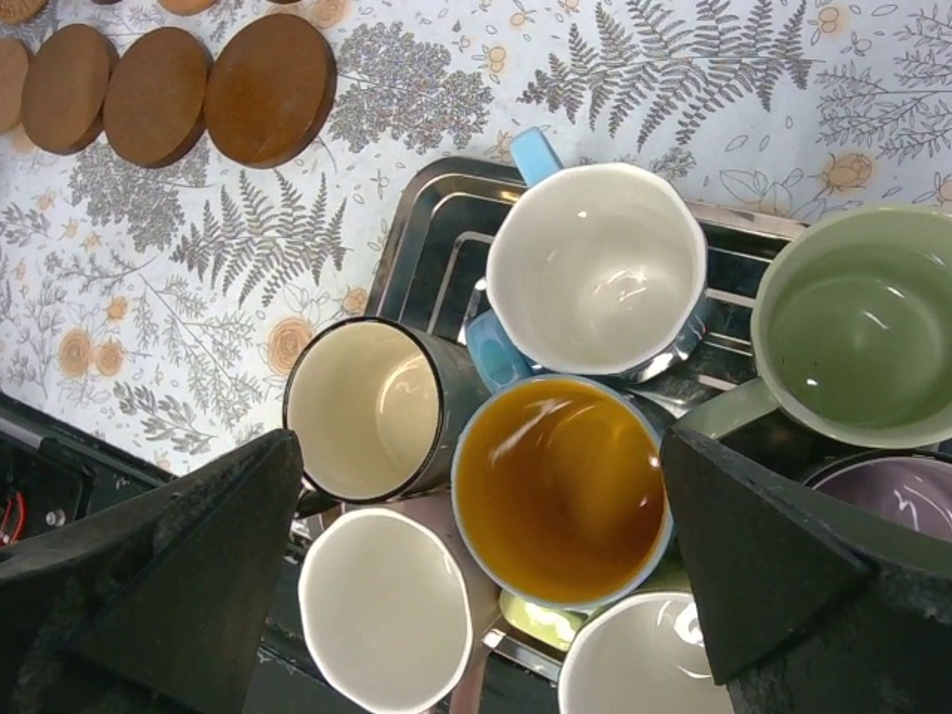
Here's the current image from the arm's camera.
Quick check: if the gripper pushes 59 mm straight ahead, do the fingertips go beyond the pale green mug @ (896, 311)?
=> No
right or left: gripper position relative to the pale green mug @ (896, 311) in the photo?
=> Left
